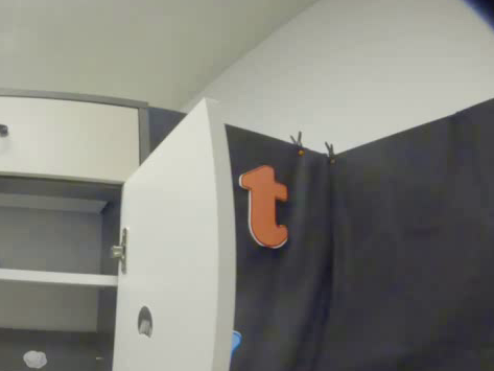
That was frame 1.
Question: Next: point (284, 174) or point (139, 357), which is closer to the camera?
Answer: point (139, 357)

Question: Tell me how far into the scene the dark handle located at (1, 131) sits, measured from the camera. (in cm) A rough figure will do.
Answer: 39

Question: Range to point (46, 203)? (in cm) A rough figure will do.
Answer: 58

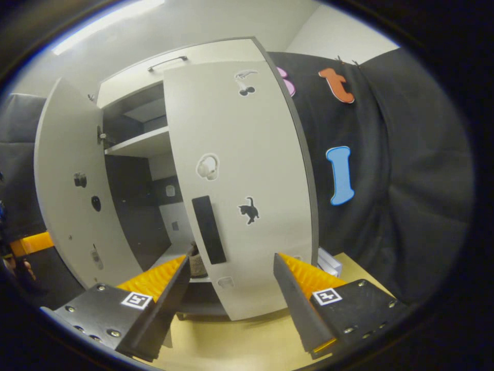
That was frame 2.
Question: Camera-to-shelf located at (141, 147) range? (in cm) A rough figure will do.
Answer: 42

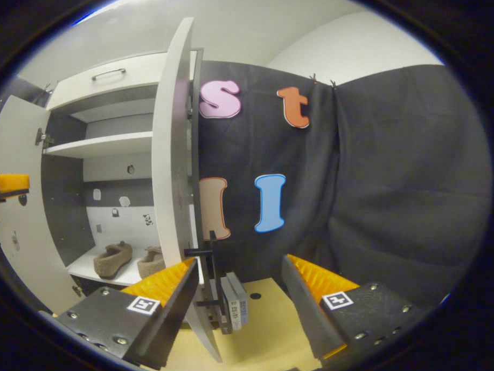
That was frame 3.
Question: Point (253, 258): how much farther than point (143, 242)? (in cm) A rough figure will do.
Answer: 22

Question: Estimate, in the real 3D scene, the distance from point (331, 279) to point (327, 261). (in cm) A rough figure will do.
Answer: 94

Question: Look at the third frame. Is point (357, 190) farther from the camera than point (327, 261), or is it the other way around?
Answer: point (327, 261)

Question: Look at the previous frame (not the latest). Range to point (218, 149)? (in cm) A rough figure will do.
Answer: 33

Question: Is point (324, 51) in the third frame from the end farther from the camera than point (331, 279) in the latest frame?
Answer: Yes.

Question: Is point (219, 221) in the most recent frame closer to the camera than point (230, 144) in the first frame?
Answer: Yes.

